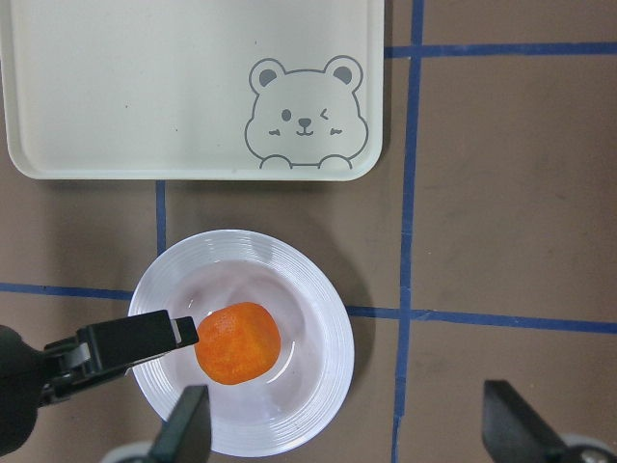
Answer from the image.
The tray at column 136, row 89 lands on which side, left or right, if the image is flipped side-to-side? right
If this photo were rotated a quarter turn clockwise, which part would the tray at column 136, row 89 end up in, top or bottom? top
